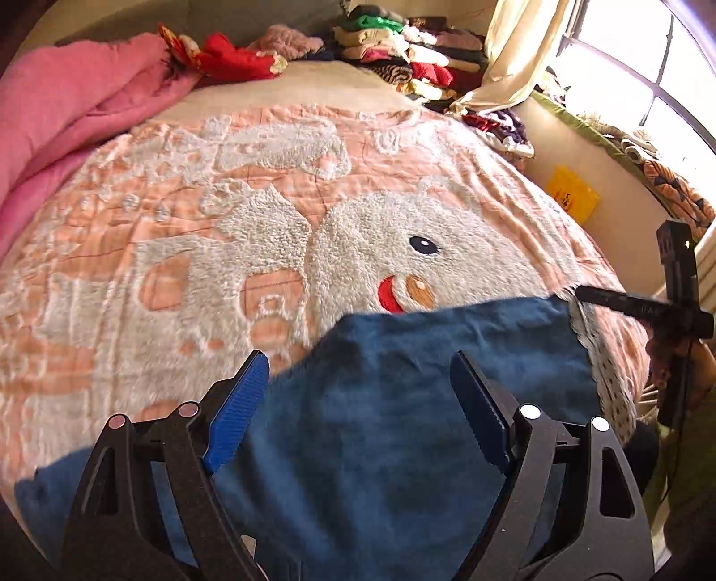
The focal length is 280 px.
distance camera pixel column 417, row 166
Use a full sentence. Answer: The z-distance from the camera to pixel column 417, row 166 is 38.0 centimeters.
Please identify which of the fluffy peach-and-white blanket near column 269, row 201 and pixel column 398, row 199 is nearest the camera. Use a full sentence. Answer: In the depth comparison of the fluffy peach-and-white blanket near column 269, row 201 and pixel column 398, row 199, the closer one is the fluffy peach-and-white blanket near column 269, row 201.
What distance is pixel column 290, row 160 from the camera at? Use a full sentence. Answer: Relative to the camera, pixel column 290, row 160 sits at a depth of 30.9 centimeters.
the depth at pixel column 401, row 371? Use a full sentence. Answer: Pixel column 401, row 371 has a depth from the camera of 16.5 centimeters.
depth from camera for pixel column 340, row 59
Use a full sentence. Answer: The distance between the camera and pixel column 340, row 59 comes out to 122.3 centimeters.
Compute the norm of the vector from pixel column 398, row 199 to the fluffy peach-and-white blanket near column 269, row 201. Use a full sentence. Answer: The straight-line distance between pixel column 398, row 199 and the fluffy peach-and-white blanket near column 269, row 201 is 14.8 centimeters.
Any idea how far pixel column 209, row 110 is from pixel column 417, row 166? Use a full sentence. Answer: The straight-line distance between pixel column 209, row 110 and pixel column 417, row 166 is 49.5 centimeters.
